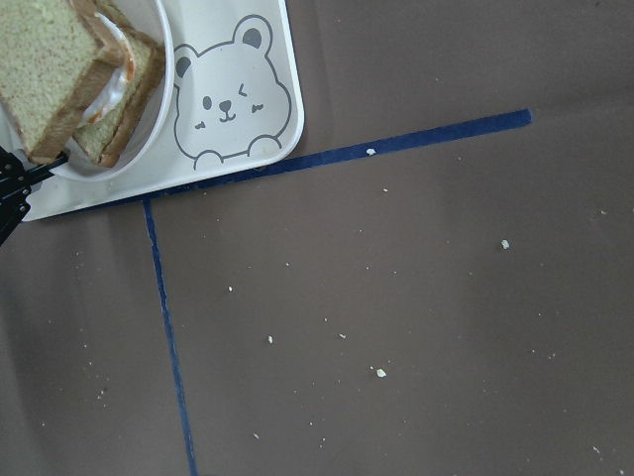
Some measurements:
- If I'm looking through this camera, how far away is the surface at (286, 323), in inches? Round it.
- 14 inches
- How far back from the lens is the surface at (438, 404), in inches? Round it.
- 13 inches
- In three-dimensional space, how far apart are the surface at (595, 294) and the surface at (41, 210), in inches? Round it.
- 20 inches
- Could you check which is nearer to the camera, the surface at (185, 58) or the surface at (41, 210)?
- the surface at (185, 58)
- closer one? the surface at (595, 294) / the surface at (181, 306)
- the surface at (595, 294)
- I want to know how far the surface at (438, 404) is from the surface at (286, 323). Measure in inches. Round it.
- 5 inches
